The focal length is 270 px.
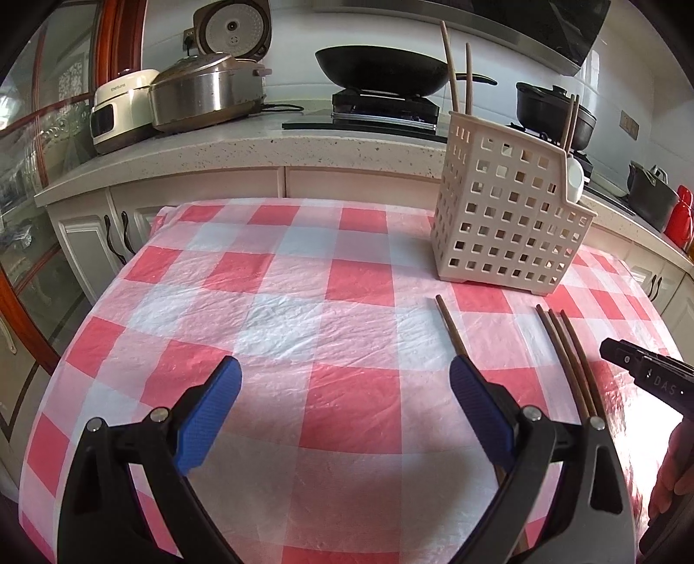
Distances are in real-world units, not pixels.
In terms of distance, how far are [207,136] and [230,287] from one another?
1.066 ft

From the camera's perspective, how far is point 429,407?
146 mm

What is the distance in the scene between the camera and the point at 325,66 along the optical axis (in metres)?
0.410

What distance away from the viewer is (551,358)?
0.171 m

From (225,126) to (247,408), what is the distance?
21.38 inches

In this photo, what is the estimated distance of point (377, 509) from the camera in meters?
0.099

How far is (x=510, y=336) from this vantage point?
19.1 centimetres

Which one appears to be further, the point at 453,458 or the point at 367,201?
the point at 367,201

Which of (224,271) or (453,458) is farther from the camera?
(224,271)

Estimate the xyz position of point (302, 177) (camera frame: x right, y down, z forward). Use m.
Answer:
(-0.059, -0.148, 0.343)

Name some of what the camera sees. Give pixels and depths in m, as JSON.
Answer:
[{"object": "speckled counter", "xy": [260, 148], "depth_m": 0.295}, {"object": "basket", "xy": [507, 216], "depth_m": 0.188}, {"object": "single chopstick", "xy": [451, 330], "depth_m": 0.190}, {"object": "black wok", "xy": [381, 69], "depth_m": 0.375}]

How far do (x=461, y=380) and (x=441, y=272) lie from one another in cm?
14.7

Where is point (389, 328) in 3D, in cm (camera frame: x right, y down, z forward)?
(3.2, 3.2, 19.4)

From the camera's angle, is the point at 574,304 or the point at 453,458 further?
the point at 574,304

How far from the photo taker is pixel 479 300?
0.222m

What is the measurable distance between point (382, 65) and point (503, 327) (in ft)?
1.553

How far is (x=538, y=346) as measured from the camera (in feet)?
0.593

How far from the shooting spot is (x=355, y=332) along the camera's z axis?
190mm
